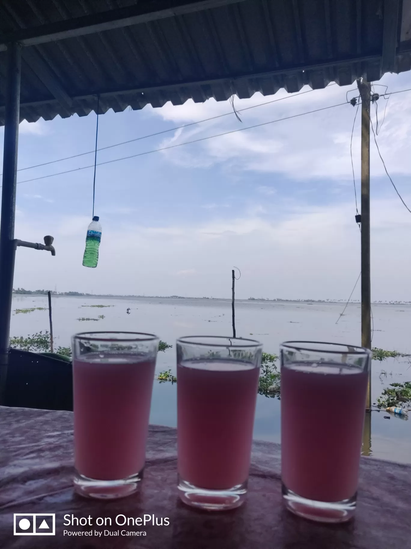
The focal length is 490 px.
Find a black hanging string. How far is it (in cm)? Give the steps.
Position in the image: (96, 155)
Edge pixels: (92, 216), (98, 95)
Size in pixels = √((98 − 92)² + (216 − 95)²) = 121 px
True size ≈ 61.3 cm
Depth = focal length × true size ÷ size in pixels = 490 × 61.3 ÷ 121 = 248.2 cm
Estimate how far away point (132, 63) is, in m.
1.924
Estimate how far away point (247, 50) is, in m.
1.787
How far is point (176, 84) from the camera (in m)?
1.936
